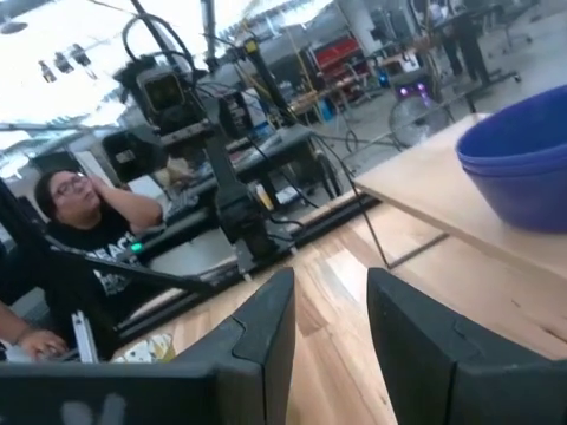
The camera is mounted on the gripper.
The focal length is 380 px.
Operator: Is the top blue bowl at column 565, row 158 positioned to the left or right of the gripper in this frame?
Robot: Easy: right.
